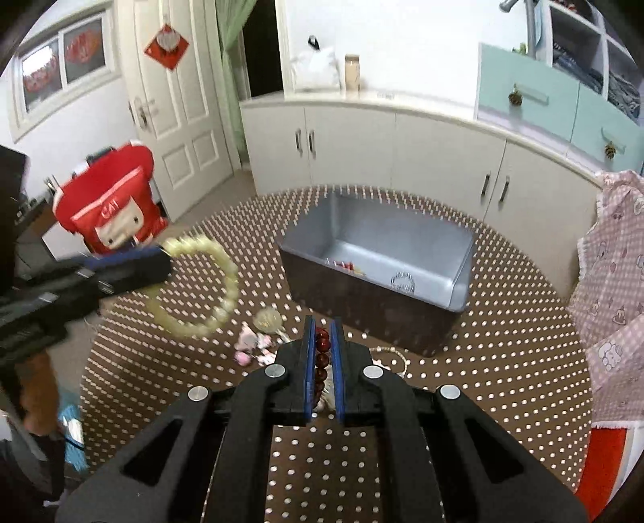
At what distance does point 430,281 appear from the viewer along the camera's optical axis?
0.762ft

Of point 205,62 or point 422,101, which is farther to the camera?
point 205,62

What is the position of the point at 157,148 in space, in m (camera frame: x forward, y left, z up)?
(1.319, 1.121, 0.791)

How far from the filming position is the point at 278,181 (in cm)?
118.8

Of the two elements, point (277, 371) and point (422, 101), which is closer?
point (277, 371)

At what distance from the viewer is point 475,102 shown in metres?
0.57

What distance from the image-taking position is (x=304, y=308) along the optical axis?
22.5 cm

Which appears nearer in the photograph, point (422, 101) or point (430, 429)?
point (430, 429)

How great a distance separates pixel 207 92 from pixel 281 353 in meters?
2.19

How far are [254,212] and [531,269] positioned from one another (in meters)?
0.39

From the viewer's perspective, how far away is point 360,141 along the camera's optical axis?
2.706 feet

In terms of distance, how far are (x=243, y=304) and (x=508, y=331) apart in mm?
258

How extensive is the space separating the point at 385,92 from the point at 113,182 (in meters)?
1.24

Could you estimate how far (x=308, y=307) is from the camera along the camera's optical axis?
0.23 metres

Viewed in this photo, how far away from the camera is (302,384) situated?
7.6 cm

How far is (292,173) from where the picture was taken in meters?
1.10

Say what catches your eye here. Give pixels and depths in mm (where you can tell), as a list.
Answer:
- gray box (463, 258)
- dotted tablecloth (503, 362): 162 mm
- pale yellow bead bracelet (197, 290)
- dark red bead bracelet (321, 354)

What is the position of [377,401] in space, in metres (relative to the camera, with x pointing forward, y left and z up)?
(0.069, -0.018, -0.044)
